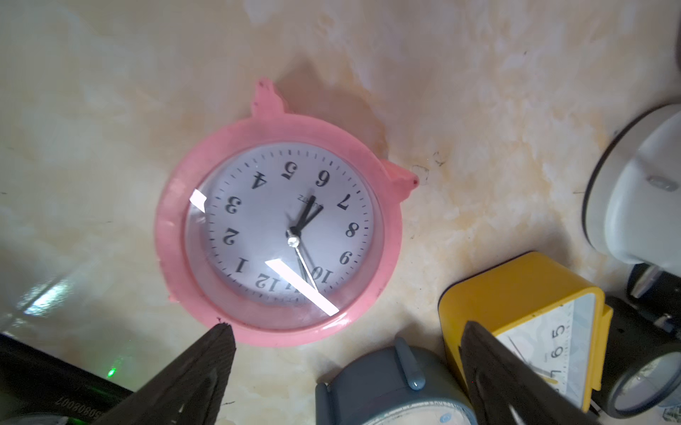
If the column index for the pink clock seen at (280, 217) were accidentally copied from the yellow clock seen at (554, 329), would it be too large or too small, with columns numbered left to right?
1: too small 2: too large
2
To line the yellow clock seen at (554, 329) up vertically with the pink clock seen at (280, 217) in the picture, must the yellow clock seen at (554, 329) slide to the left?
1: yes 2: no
1
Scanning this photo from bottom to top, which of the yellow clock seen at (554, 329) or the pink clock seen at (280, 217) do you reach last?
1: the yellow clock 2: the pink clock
2
